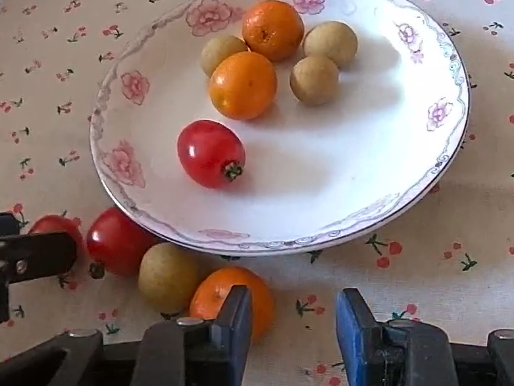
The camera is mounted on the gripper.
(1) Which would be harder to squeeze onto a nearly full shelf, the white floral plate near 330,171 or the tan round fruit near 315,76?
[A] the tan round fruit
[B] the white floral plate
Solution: [B] the white floral plate
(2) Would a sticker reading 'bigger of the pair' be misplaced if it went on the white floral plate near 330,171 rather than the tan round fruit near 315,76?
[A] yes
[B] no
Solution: [B] no
